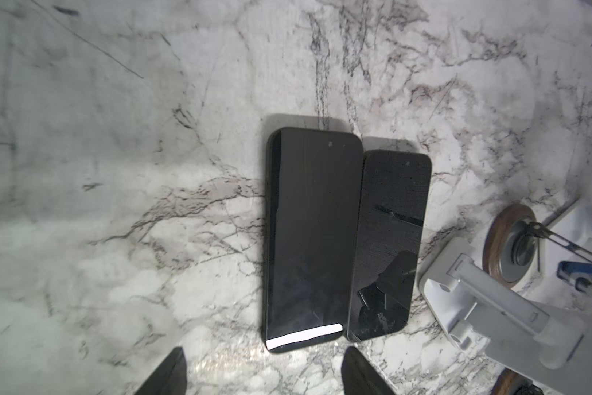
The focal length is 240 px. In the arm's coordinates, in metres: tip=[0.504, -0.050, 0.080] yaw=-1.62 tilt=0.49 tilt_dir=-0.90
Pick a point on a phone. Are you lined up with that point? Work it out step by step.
Phone: pixel (314, 161)
Spot straight below the gripper: (219, 290)
Error right in the picture ≈ 0.062 m
Error up in the picture ≈ 0.077 m
Picture right, in the arm's axes = (cos(yaw), sin(yaw)) = (cos(-1.62), sin(-1.62)) = (-0.049, -0.999)
Picture up, in the arm's axes = (-sin(yaw), cos(yaw)) = (0.999, -0.049)
Move = error right × picture right + error up × picture up = 0.062 × (-0.049, -0.999) + 0.077 × (0.999, -0.049) = (0.074, -0.066) m
Target = tip + move = (0.504, -0.050) + (0.074, -0.066) = (0.578, -0.116) m
Distance to move = √(0.074² + (-0.066)²) = 0.099 m
Lined up (within 0.02 m)? 0.099 ≥ 0.02, so no
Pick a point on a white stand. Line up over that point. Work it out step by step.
White stand: pixel (545, 341)
Spot straight below the gripper: (219, 290)
Error right in the picture ≈ 0.228 m
Error up in the picture ≈ -0.047 m
Picture right, in the arm's axes = (cos(yaw), sin(yaw)) = (cos(-1.62), sin(-1.62)) = (-0.049, -0.999)
Picture up, in the arm's axes = (-sin(yaw), cos(yaw)) = (0.999, -0.049)
Move = error right × picture right + error up × picture up = 0.228 × (-0.049, -0.999) + (-0.047) × (0.999, -0.049) = (-0.058, -0.225) m
Target = tip + move = (0.504, -0.050) + (-0.058, -0.225) = (0.446, -0.275) m
Distance to move = √((-0.058)² + (-0.225)²) = 0.232 m
Lined up before moving (within 0.02 m)? 0.232 ≥ 0.02, so no
